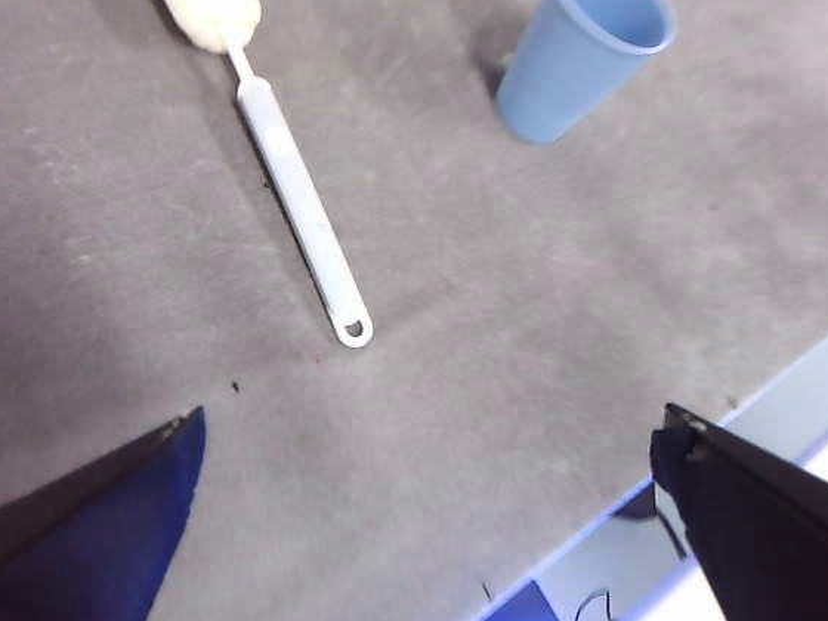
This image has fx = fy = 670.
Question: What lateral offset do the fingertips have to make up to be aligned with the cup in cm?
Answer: right: 8.5

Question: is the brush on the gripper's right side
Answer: No.

